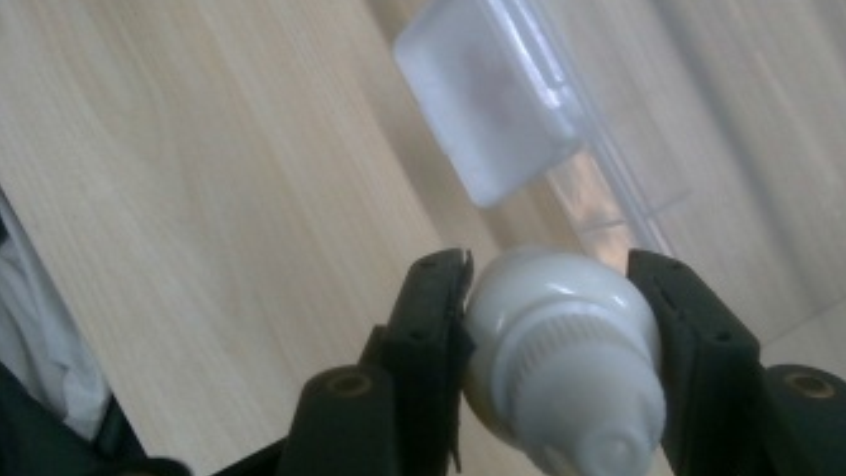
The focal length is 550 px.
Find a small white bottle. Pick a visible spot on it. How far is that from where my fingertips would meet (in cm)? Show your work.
Where the fingertips would meet: at (536, 287), depth ~ 11.2 cm
Small white bottle: at (566, 370), depth ~ 7.0 cm
Forward = object depth - fingertip depth = 7.0 - 11.2 = -4.2 cm
Right of the fingertips ~ 0.1 cm
Down from the fingertips ~ 0.8 cm
Total distance = sqrt(forward**2 + right**2 + down**2) = sqrt((-4.2)**2 + 0.1**2 + 0.8**2) = 4.3 cm
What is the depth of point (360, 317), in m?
0.249
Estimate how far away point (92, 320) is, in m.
0.239
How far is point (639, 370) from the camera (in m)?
0.070
